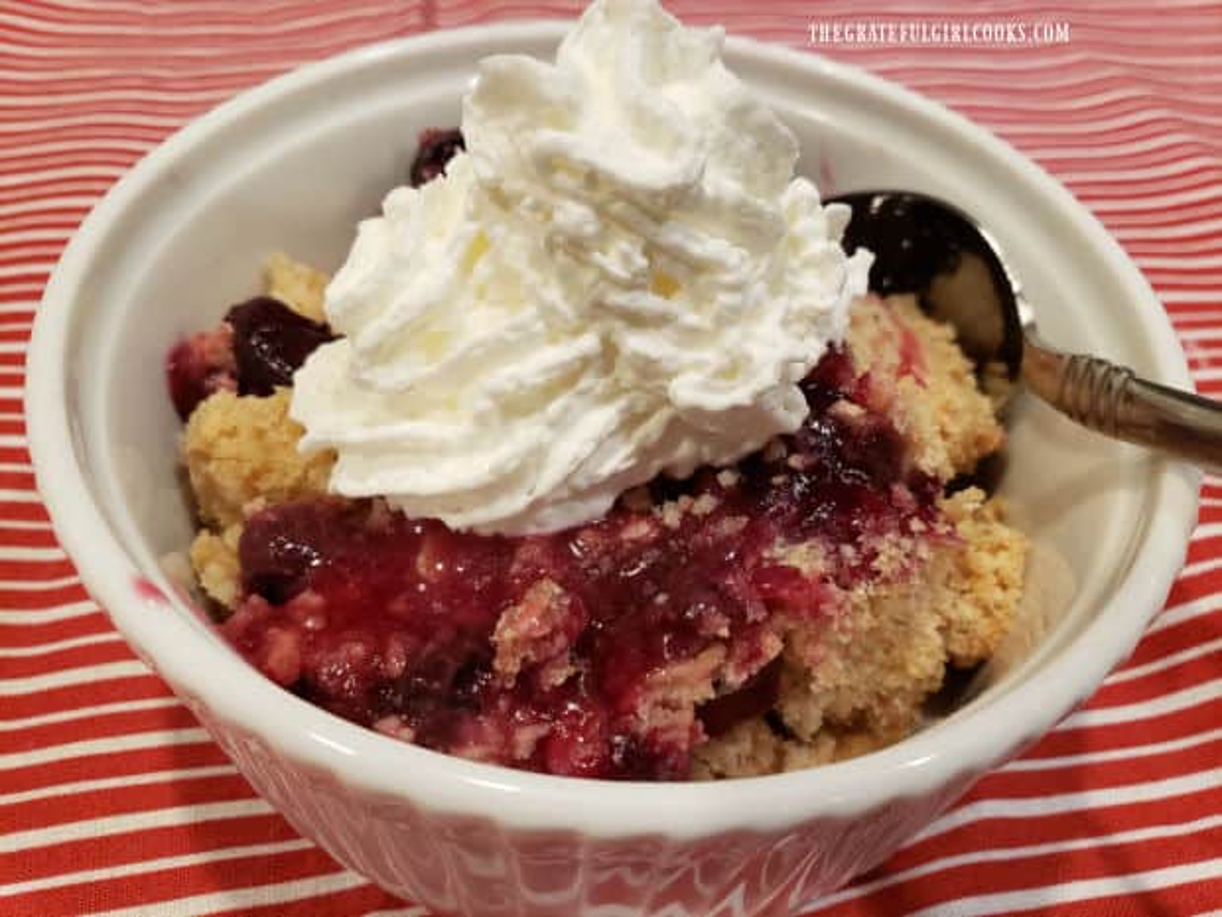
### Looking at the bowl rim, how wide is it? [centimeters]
11.3 centimeters

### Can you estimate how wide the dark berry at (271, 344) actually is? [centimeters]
1.3 centimeters

